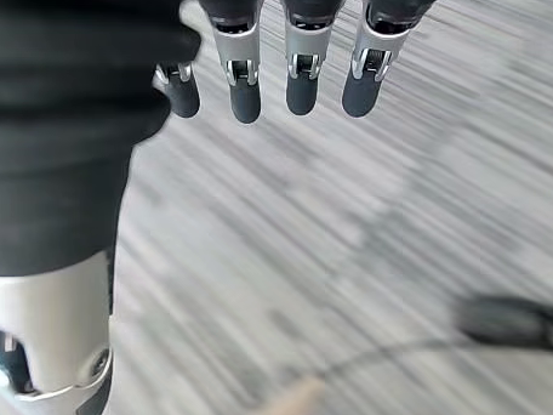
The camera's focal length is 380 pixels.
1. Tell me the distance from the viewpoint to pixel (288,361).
Maybe 64.9 cm.
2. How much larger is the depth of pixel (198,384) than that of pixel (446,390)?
Looks like 11.6 cm.
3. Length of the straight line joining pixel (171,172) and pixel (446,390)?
About 60.5 cm, straight-line.
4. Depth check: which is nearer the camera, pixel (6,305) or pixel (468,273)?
Closer: pixel (6,305)
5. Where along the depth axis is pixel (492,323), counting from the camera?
Estimated at 57.3 cm.
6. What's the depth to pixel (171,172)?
Around 80.0 cm.
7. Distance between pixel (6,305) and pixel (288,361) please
The distance is about 64.0 cm.
